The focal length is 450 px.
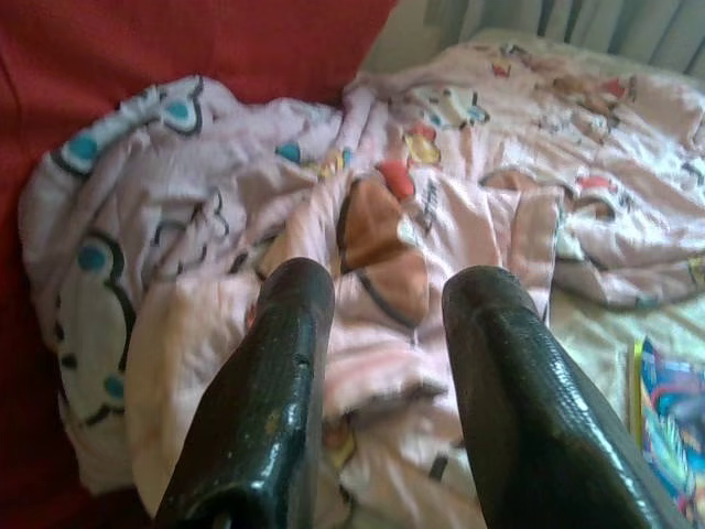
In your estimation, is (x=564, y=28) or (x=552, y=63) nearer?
(x=552, y=63)

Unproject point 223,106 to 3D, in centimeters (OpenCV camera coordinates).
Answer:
(-15.2, -18.7, 51.4)

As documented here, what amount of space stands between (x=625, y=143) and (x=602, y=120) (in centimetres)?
9.5

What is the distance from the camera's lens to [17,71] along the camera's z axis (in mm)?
325

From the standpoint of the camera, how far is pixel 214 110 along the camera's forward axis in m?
0.495

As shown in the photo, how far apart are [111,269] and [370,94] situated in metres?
0.555

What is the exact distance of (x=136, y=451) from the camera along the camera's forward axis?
386 mm

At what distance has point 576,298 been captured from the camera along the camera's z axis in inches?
19.24

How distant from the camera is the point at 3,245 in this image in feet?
1.310

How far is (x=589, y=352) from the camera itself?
441 mm

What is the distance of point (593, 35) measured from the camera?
1.215 m

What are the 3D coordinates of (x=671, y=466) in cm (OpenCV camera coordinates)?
(25.9, 16.2, 35.6)

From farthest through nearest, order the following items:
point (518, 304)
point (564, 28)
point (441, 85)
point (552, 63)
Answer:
point (564, 28) > point (552, 63) > point (441, 85) > point (518, 304)

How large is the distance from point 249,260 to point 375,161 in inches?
9.64

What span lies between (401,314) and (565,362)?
31.2 centimetres

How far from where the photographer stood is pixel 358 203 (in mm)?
437

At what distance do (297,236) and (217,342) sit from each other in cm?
11.6

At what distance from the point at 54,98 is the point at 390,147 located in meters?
0.414

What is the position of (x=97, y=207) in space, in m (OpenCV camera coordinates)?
(-0.240, -0.055, 0.414)

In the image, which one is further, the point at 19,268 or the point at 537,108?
the point at 537,108

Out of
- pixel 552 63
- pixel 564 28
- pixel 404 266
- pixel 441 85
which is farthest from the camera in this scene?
pixel 564 28

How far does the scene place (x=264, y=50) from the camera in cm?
56.7
